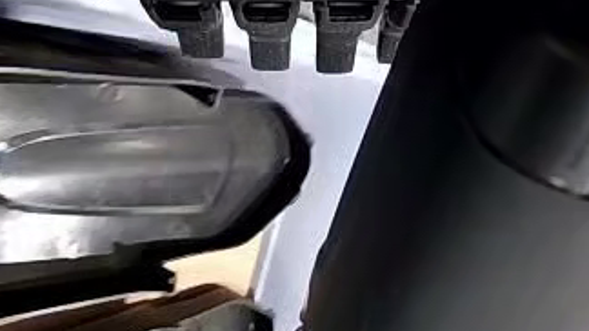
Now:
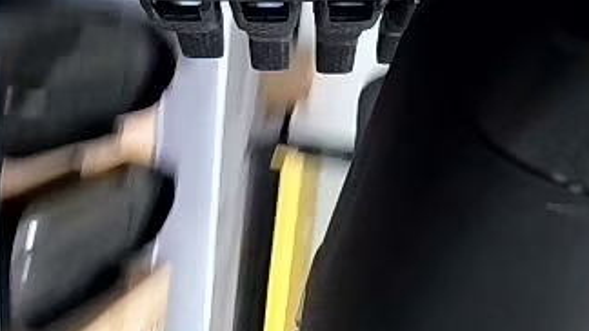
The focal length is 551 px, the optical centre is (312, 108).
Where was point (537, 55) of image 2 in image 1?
on the gripper
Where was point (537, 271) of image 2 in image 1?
on the gripper
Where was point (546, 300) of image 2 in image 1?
on the gripper
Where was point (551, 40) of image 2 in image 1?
on the gripper
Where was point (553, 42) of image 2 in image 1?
on the gripper
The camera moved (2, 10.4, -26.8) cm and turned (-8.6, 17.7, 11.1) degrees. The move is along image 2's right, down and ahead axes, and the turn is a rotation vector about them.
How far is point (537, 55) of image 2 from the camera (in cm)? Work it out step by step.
Match in image 1: it moves with the camera, so can't triangulate
Estimated depth ≈ 5.5 cm
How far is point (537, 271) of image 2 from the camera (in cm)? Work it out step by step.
Match in image 1: it moves with the camera, so can't triangulate
Estimated depth ≈ 6.5 cm
